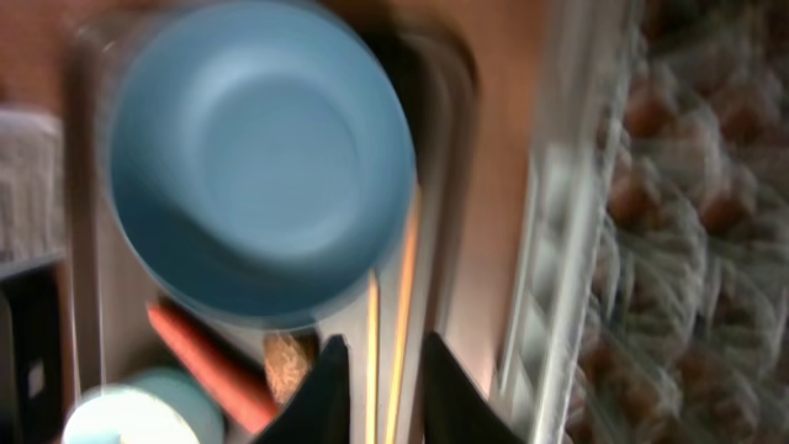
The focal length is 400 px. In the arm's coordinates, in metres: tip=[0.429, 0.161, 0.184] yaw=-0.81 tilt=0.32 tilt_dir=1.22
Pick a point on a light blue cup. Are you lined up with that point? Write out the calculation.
Light blue cup: pixel (261, 174)
Going straight down, the gripper lands at: (431, 231)
Error right in the picture ≈ -0.124 m
Error up in the picture ≈ 0.039 m
Picture right, in the arm's axes = (cos(yaw), sin(yaw)) = (cos(-0.81), sin(-0.81)) = (0.689, -0.724)
Picture up, in the arm's axes = (-sin(yaw), cos(yaw)) = (0.724, 0.689)
Move = error right × picture right + error up × picture up = -0.124 × (0.689, -0.724) + 0.039 × (0.724, 0.689) = (-0.057, 0.117) m
New position = tip + move = (0.429, 0.161) + (-0.057, 0.117) = (0.372, 0.278) m
Length of the move = √((-0.057)² + 0.117²) = 0.130 m
Lined up (within 0.02 m)? 0.130 ≥ 0.02, so no
